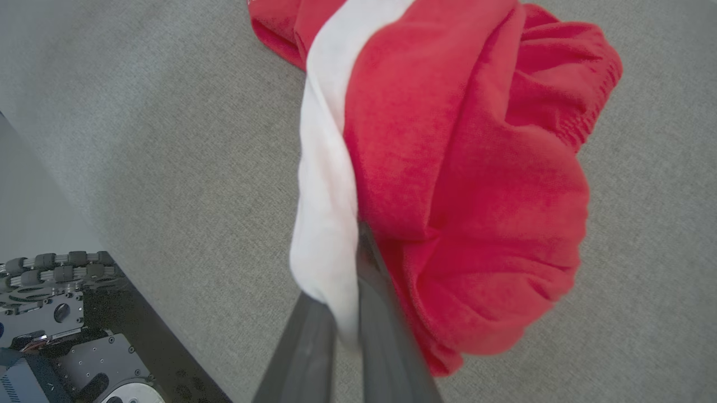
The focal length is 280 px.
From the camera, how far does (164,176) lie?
0.550 feet

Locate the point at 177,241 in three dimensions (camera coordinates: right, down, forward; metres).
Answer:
(-0.105, 0.024, 0.159)

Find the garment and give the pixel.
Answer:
[459,168]

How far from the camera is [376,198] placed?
0.091 metres

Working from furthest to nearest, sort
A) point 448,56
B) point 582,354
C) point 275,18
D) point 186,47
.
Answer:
1. point 186,47
2. point 275,18
3. point 582,354
4. point 448,56

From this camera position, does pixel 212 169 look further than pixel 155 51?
No

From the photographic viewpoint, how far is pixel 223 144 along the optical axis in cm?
16.5

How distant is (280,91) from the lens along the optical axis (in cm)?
16.8

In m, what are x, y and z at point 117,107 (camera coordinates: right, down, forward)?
(-0.164, -0.064, 0.184)

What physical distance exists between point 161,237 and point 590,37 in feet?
0.787

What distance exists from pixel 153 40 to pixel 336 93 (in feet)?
0.603

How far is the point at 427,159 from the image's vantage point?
89 mm

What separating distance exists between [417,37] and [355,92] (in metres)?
0.030

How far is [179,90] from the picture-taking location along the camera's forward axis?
17.7cm

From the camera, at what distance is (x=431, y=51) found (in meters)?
0.092

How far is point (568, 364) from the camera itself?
125 millimetres

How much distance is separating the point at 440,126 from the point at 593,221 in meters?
0.112

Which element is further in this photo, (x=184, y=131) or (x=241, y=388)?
(x=184, y=131)
